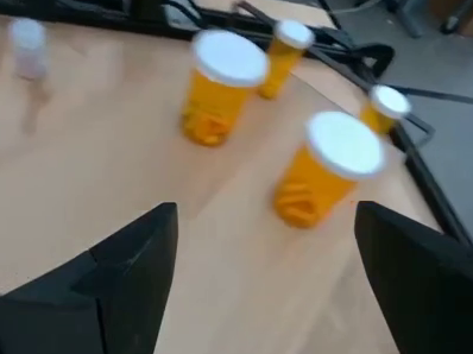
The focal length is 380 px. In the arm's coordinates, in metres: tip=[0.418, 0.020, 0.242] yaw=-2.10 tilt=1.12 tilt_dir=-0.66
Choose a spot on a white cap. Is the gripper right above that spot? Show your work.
White cap: pixel (231, 59)
Going straight down, the gripper lands at: (191, 333)
Error right in the image ≈ 0.000 m
Error up in the image ≈ 0.132 m
Image right, in the arm's axes = (cos(yaw), sin(yaw)) = (cos(-2.10), sin(-2.10)) = (-0.505, -0.863)
Image up, in the arm's axes = (-sin(yaw), cos(yaw)) = (0.863, -0.505)
Move = error right × image right + error up × image up = 0.000 × (-0.505, -0.863) + 0.132 × (0.863, -0.505) = (0.114, -0.067) m
New position = tip + move = (0.418, 0.020) + (0.114, -0.067) = (0.532, -0.047) m
Distance to move = √(0.114² + (-0.067)²) = 0.132 m
Lined up (within 0.02 m)? 0.132 ≥ 0.02, so no
